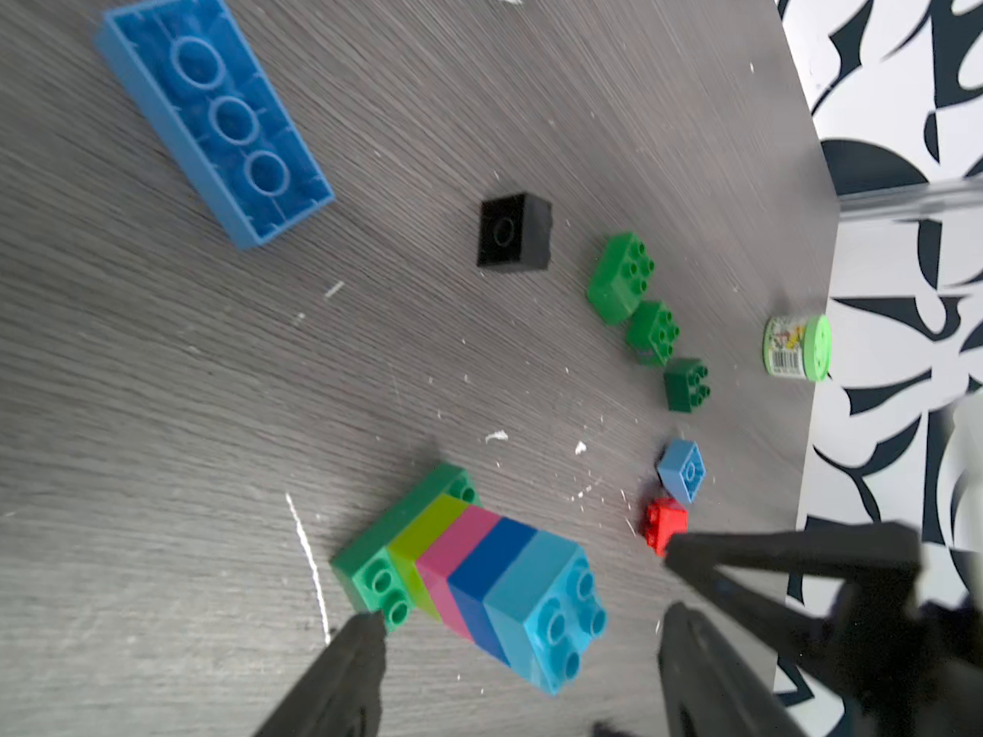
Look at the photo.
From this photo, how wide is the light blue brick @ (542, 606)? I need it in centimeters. roughly 3.5 cm
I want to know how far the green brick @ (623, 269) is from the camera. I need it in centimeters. roughly 31.9 cm
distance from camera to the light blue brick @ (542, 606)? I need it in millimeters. roughly 159 mm
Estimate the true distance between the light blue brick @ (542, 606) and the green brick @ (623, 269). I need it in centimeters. roughly 21.0 cm
